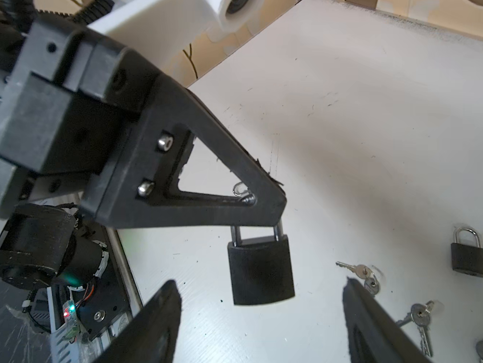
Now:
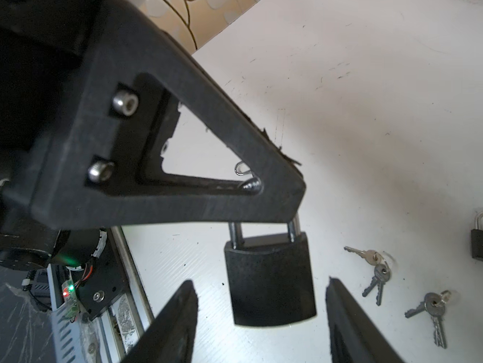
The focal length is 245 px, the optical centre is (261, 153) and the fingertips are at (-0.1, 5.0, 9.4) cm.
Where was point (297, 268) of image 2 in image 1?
[280, 260]
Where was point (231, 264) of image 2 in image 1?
[232, 258]
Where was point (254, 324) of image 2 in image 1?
[248, 303]
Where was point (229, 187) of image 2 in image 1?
[232, 201]
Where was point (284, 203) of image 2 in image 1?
[271, 212]
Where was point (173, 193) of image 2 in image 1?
[194, 205]
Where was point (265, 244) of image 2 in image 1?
[257, 243]
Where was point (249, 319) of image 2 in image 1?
[245, 299]
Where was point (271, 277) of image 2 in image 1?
[261, 266]
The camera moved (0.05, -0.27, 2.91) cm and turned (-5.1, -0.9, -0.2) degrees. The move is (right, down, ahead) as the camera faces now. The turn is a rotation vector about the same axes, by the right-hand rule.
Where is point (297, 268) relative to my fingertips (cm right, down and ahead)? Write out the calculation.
In image 1: (280, 260)
Lens distortion: small
Corrected for the turn = (280, 260) rotated by (5.1, 0.9, 0.2) degrees = (283, 235)
Parallax in y = 235 − 268 = -33 px
Pixels from centre = 235 − 153 = 82 px
Depth = (focal length × move down − pixels from centre × move ahead) ÷ parallax = (245 × (-0.27) − 82 × 2.91) ÷ (-33) = (-66.15 − 238.62) ÷ (-33) = -304.77 ÷ (-33) = 9.2 cm
Right of the camera ≈ 1.3 cm
Down from the camera ≈ 4.1 cm
Offset = (right, down, depth) − fingertips = (1.3, 4.1, 9.2) − (-0.1, 5.0, 9.4) = (1.4, -0.9, -0.2) cm
Would the fingertips close on that exact spot? yes
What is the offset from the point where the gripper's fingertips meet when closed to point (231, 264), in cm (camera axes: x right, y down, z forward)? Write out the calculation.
In image 1: (232, 258)
Lens distortion: small
Corrected for the turn = (232, 258) rotated by (5.1, 0.9, 0.2) degrees = (236, 233)
Parallax in y = 233 − 264 = -31 px
Pixels from centre = 233 − 153 = 80 px
Depth = (focal length × move down − pixels from centre × move ahead) ÷ parallax = (245 × (-0.27) − 80 × 2.91) ÷ (-31) = (-66.15 − 232.8) ÷ (-31) = -298.95 ÷ (-31) = 9.6 cm
Right of the camera ≈ -1.2 cm
Down from the camera ≈ 4.1 cm
Offset = (right, down, depth) − fingertips = (-1.2, 4.1, 9.6) − (-0.1, 5.0, 9.4) = (-1.1, -0.9, 0.2) cm
Would the fingertips close on that exact spot? maybe
